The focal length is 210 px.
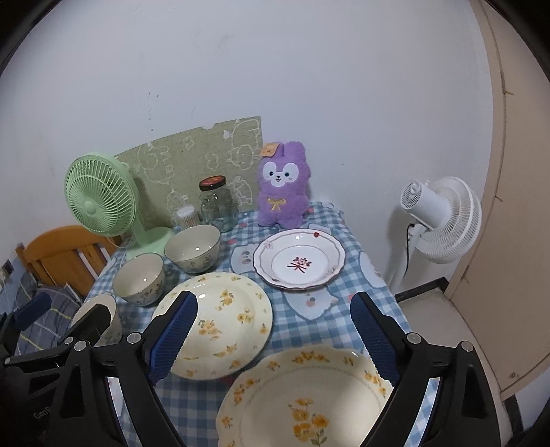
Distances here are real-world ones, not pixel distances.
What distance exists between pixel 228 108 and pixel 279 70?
170 millimetres

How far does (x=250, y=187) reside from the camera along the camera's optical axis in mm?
606

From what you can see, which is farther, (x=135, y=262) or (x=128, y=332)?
(x=135, y=262)

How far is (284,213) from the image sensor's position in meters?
0.52

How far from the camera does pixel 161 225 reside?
632 millimetres

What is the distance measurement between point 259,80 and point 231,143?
19.4 centimetres

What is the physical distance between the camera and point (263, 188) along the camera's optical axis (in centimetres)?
52.4

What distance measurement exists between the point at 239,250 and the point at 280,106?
39.2cm

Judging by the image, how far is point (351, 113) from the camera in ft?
1.67

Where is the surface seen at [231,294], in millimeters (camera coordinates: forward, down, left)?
(359, 102, 73)

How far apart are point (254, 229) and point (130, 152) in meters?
0.44

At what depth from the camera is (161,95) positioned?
16.50 inches

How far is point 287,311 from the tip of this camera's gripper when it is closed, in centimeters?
22.6

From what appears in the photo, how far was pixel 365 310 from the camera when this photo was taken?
0.304 feet

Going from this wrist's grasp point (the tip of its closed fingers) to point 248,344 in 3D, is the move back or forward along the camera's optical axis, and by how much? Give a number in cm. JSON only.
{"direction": "forward", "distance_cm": 13.4}

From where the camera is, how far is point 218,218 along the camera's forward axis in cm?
53.9

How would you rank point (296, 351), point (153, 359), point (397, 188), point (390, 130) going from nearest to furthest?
point (153, 359), point (296, 351), point (390, 130), point (397, 188)

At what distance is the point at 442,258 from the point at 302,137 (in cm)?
55.2

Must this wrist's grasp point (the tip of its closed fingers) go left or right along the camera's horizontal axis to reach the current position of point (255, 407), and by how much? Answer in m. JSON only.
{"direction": "left", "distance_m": 0.021}

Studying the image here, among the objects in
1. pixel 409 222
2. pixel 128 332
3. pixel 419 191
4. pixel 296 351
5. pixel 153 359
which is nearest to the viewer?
pixel 153 359

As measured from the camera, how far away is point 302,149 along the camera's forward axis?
50.8 centimetres

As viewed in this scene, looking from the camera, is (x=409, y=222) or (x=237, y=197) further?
(x=409, y=222)

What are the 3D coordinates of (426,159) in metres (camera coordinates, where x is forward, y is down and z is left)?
(0.599, -0.287, -0.570)

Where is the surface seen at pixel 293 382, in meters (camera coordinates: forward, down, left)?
(0.218, 0.182, -0.025)

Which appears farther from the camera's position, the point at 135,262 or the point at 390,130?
the point at 390,130

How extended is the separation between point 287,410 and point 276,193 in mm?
444

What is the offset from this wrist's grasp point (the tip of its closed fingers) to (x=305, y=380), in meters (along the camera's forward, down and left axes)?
(0.091, 0.144, -0.040)
